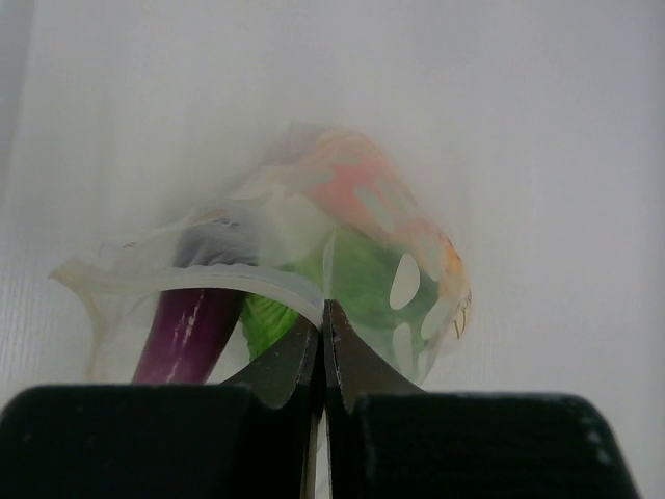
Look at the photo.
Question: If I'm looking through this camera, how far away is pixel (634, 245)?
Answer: 44.4 cm.

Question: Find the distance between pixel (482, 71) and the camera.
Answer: 41.3 cm.

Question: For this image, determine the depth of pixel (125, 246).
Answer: 31.2 cm.

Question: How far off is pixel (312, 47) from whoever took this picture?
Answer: 36.8 cm.

